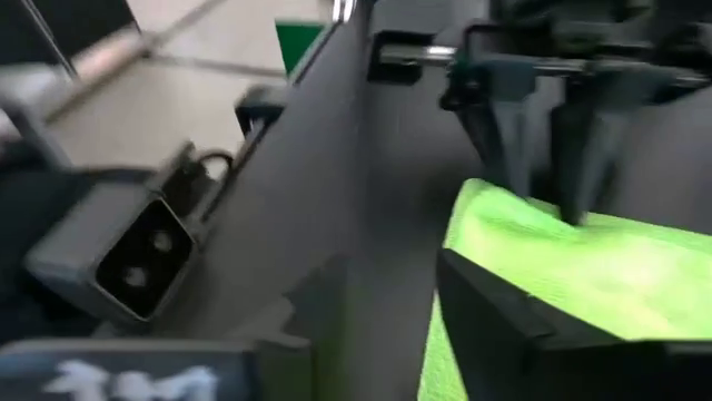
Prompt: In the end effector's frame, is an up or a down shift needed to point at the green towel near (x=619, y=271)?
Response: down

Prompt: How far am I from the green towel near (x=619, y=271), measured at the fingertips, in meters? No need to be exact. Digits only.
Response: 0.13

